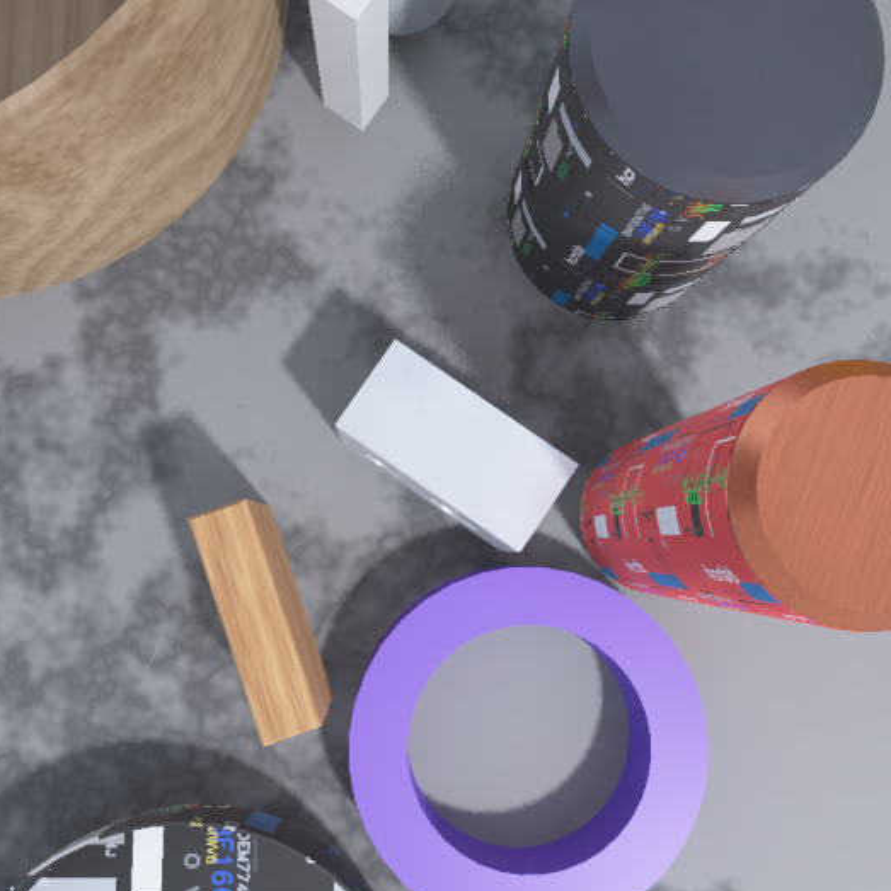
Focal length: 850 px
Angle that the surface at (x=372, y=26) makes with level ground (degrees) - 90°
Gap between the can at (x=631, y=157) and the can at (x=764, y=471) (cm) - 4 cm
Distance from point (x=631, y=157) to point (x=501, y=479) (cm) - 10 cm
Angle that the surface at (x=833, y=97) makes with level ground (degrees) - 0°
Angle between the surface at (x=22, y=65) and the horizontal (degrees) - 0°
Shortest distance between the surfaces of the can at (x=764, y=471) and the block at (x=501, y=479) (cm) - 1 cm
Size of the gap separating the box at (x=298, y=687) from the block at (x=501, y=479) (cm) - 3 cm
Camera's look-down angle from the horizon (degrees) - 82°
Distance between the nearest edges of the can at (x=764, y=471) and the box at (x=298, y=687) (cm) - 10 cm
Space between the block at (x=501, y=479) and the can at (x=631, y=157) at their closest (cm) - 5 cm
